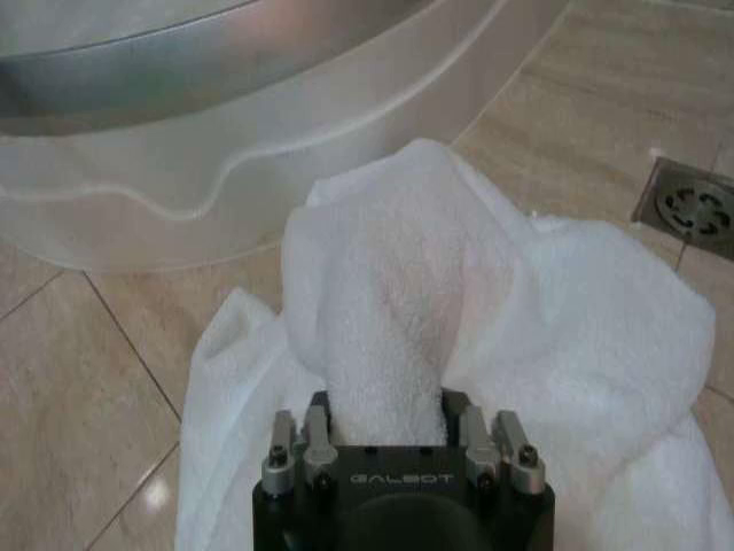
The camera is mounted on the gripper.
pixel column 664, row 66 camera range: 0.564 metres.
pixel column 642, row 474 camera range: 0.189 metres.
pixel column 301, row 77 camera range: 0.407 metres.
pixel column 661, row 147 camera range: 0.480 metres.
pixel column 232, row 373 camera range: 0.327 metres.
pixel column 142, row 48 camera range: 0.347 metres.
